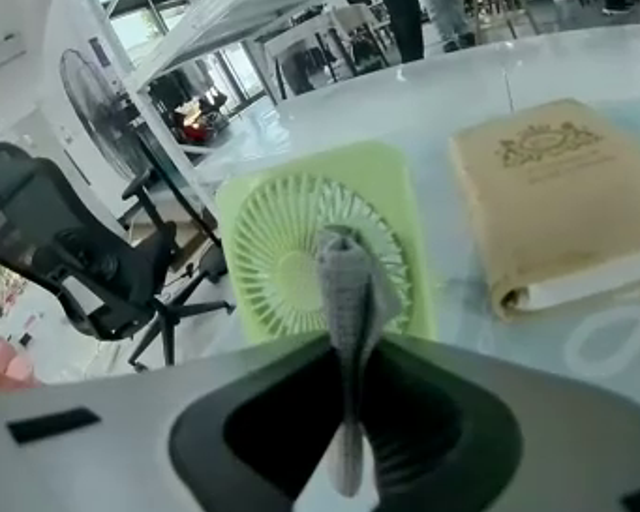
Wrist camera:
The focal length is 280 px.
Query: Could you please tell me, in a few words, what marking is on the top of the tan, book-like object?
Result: A dark printed crest
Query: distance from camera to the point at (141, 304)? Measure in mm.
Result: ~1021 millimeters
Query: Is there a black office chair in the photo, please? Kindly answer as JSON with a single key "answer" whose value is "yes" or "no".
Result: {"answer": "yes"}
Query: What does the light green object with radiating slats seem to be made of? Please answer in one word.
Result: Plastic
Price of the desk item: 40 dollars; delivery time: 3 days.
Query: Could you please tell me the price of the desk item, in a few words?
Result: 40 dollars
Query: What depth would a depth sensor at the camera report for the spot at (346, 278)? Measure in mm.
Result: ~92 millimeters
